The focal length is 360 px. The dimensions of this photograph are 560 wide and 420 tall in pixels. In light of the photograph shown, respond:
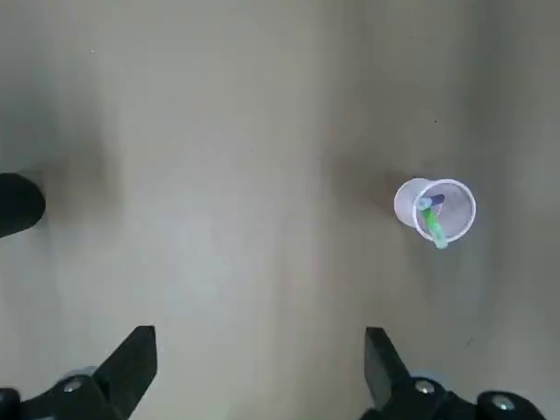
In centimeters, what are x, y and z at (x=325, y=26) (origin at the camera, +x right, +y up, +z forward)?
(7.0, 28.3, 55.1)

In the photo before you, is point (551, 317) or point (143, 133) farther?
point (551, 317)

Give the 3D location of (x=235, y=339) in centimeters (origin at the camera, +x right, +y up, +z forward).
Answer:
(-7.9, -23.1, 62.9)

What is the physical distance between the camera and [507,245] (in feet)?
1.994

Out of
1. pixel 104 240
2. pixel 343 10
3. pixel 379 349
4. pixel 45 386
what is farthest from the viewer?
pixel 45 386

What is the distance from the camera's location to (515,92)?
568 millimetres

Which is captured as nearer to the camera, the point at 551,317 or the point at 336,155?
the point at 336,155

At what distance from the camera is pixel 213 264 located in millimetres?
608

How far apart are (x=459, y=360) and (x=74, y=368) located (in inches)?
27.67

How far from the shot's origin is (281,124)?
22.56 inches

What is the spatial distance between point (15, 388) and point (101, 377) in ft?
2.414

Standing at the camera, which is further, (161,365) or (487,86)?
(161,365)

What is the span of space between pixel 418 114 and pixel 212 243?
399 millimetres

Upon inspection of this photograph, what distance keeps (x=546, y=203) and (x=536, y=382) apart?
33.6 cm

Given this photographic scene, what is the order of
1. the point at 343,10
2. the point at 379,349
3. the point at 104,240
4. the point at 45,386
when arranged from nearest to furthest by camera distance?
the point at 379,349
the point at 343,10
the point at 104,240
the point at 45,386

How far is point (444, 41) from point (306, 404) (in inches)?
26.29

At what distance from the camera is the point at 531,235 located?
23.84 inches

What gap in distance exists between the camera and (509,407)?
85 mm

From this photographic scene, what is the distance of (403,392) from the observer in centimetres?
9.4

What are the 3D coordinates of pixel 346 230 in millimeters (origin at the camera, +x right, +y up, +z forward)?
(112, -34, 601)

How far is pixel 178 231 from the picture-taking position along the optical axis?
0.599 m

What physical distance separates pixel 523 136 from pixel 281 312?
50.1cm

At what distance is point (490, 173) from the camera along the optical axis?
58.8cm
